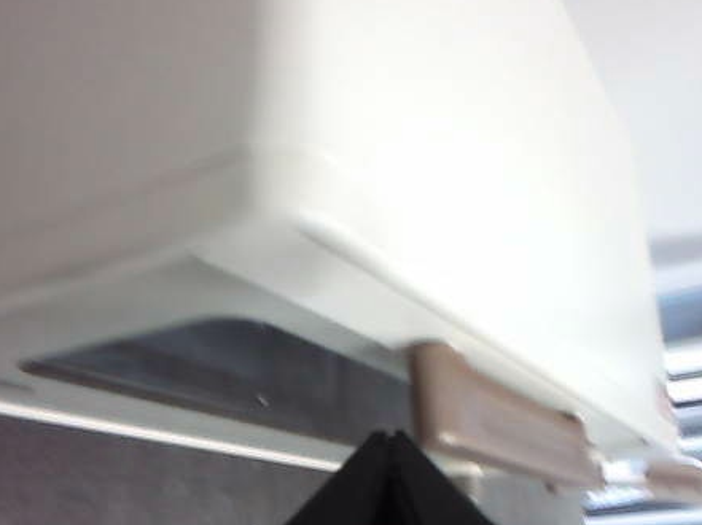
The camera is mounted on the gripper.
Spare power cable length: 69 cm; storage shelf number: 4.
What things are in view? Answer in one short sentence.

A large white boxy object, brownish blocks along its lower edge, a dark grey surface and black gripper tips are in view.

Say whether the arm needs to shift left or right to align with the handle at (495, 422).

right

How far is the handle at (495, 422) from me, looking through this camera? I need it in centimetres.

20.9

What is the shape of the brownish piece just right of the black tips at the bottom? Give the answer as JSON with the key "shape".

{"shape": "rectangular block"}

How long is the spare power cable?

It is 69 cm.

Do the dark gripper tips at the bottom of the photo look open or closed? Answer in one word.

Closed

